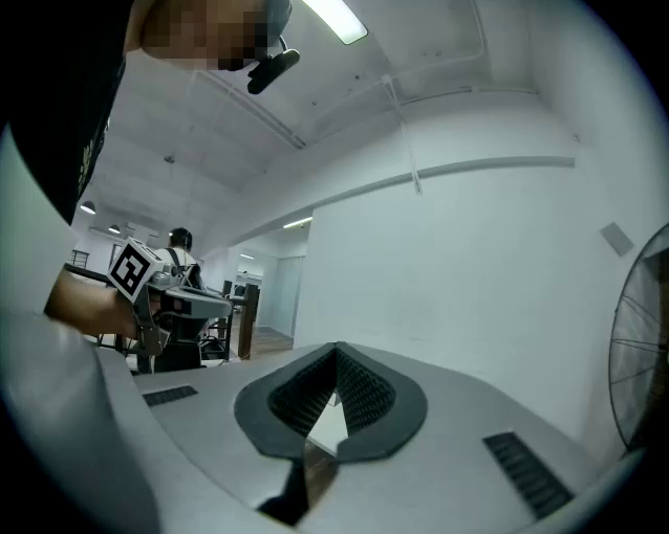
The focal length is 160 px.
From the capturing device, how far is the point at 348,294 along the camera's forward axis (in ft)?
3.688

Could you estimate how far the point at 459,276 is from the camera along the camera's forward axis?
726 millimetres

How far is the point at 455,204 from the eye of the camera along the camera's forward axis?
80.0 centimetres

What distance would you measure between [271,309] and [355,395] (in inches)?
207.79

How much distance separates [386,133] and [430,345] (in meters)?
1.777

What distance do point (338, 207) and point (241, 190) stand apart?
344.7cm

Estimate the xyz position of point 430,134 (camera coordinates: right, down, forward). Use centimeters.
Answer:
(76.3, -105.8, 91.8)

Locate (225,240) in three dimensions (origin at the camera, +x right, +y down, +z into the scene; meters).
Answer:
(-2.590, -0.631, 3.334)

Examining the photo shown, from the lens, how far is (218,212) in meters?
4.308

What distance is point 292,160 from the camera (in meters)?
2.192

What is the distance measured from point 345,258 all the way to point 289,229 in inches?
155.56

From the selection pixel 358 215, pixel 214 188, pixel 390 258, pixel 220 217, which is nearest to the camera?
pixel 390 258

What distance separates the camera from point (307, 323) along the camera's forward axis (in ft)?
4.256

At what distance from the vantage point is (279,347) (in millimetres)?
3210

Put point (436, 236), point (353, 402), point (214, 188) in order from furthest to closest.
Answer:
point (214, 188), point (436, 236), point (353, 402)

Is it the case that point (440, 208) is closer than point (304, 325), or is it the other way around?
point (440, 208)

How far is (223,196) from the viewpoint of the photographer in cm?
360.9

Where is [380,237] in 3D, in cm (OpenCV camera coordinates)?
(32.0, -21.0, 107.6)

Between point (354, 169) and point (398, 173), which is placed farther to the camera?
point (354, 169)

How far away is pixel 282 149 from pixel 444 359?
3.401 m

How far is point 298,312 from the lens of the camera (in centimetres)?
138.9

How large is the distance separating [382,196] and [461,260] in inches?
28.80

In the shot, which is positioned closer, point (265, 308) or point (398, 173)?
point (398, 173)
